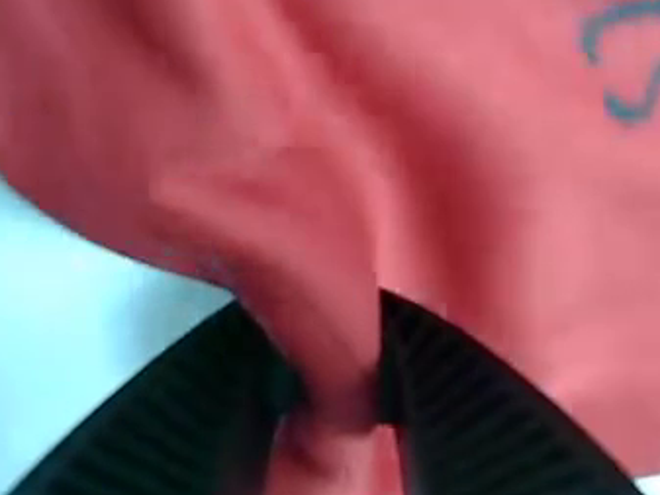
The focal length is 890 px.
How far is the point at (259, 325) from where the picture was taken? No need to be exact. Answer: Seen from the camera, the point at (259, 325) lies at a depth of 12cm.
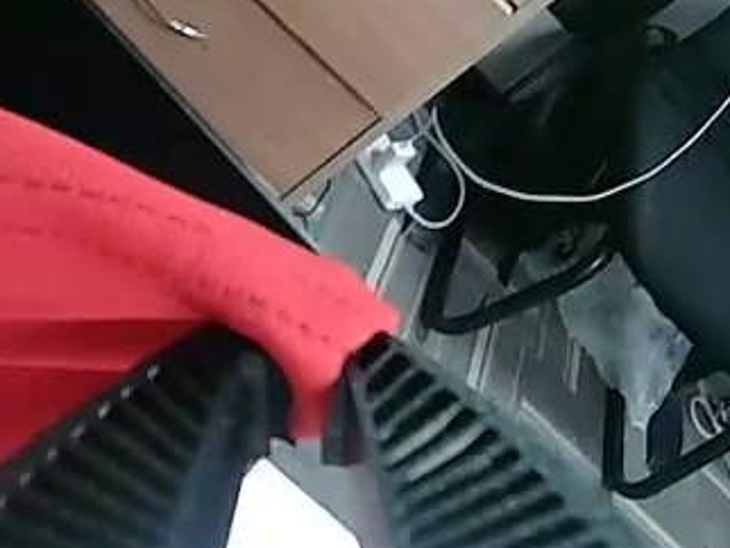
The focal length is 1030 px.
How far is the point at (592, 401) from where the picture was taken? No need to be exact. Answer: Seen from the camera, the point at (592, 401) lies at a depth of 186cm.
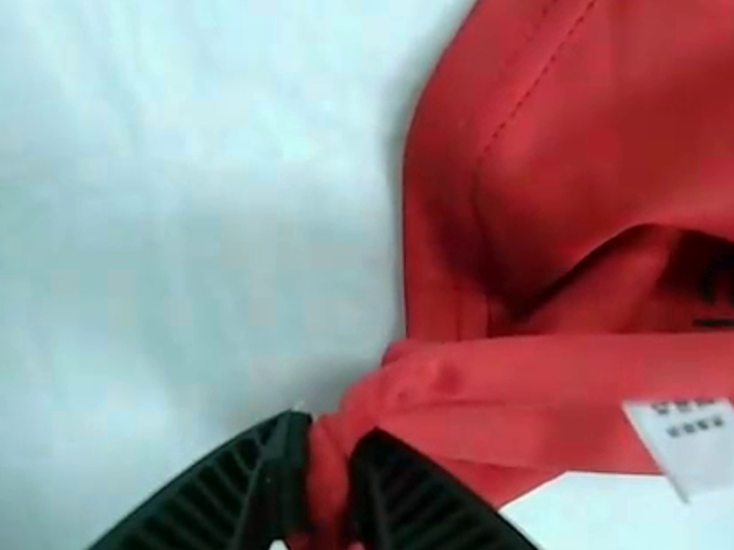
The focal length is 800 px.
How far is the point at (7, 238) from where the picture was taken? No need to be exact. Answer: Seen from the camera, the point at (7, 238) lies at a depth of 16cm.
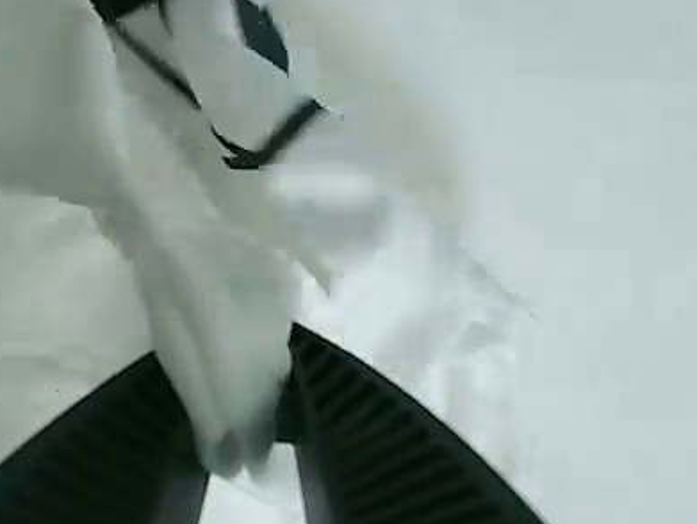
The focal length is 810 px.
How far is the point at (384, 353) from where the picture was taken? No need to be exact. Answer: Seen from the camera, the point at (384, 353) lies at a depth of 18cm.
